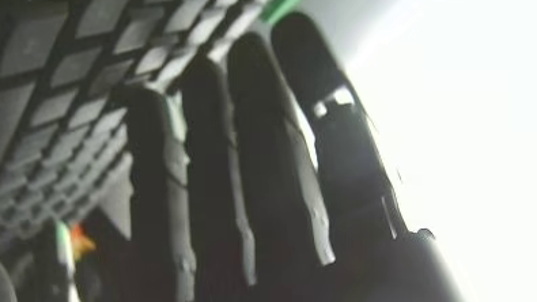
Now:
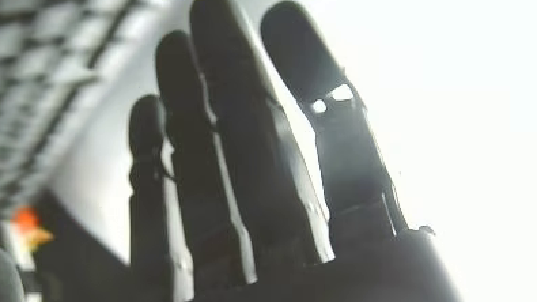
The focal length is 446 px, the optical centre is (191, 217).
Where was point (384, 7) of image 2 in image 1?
[435, 31]
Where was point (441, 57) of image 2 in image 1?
[492, 80]
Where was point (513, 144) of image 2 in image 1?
out of view
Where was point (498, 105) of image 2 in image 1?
out of view
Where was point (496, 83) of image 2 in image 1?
out of view
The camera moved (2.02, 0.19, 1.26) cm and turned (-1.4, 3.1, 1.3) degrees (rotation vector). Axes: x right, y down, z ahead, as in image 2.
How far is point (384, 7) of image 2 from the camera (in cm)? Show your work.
Match in image 1: (435, 31)
Lens distortion: small
With the camera's turn undone = (435, 31) rotated by (1.4, -3.1, -1.3) degrees = (403, 18)
Disparity in x = 403 - 384 = 19 px
Pixels from centre = 403 - 191 = 212 px
Depth = (focal length * move right - pixels from centre * move ahead) / disparity = (446 * 2.02 - 212 * 1.26) / 19 = (900.92 - 267.12) / 19 = 633.8 / 19 = 33.4 cm
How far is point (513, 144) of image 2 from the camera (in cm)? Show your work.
Match in image 1: out of view, so can't triangulate
Depth by eye ≈ 36.2 cm
